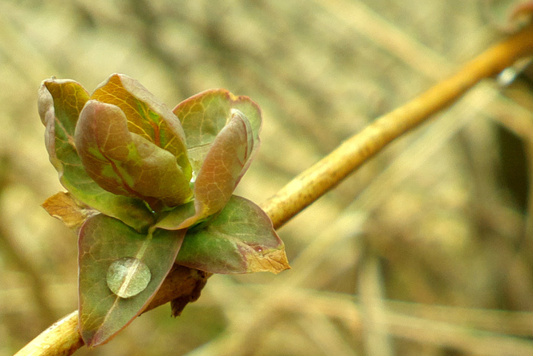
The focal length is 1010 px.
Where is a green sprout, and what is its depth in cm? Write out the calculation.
Location: (151, 192)
Endpoints: (112, 76), (189, 300)
Span in pixels = √((189 − 112)² + (300 − 76)²) = 237 px
Physical span ≈ 2.0 cm
Distance from the camera = focal length × physical span ÷ span in pixels = 1010 × 2.0 ÷ 237 = 8.5 cm
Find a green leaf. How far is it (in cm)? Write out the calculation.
Location: (69, 161)
Endpoints: (42, 83), (135, 228)
Span in pixels = √((135 − 42)² + (228 − 83)²) = 172 px
Physical span ≈ 1.4 cm
Distance from the camera = focal length × physical span ÷ span in pixels = 1010 × 1.4 ÷ 172 = 8.2 cm
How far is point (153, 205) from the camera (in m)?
0.09
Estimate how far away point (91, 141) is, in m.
0.08
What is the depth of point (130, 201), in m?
0.09
